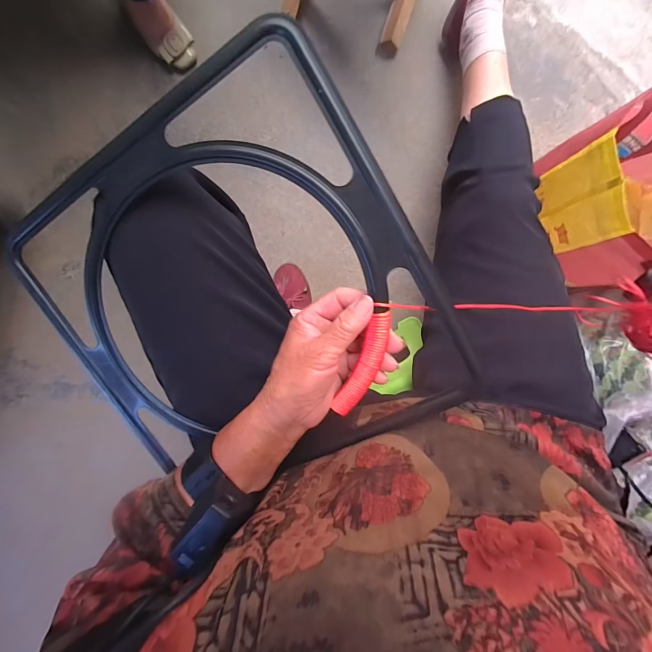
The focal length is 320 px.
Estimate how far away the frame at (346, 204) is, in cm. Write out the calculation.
Opposite edges: (237, 32), (444, 411)
True span ≈ 38.9 cm
Apparent span = sqrt((444 - 237)^2 + (411 - 32)^2) = 432 px
Depth = focal length * true span / apparent span = 320 * 38.9 / 432 = 28.8 cm
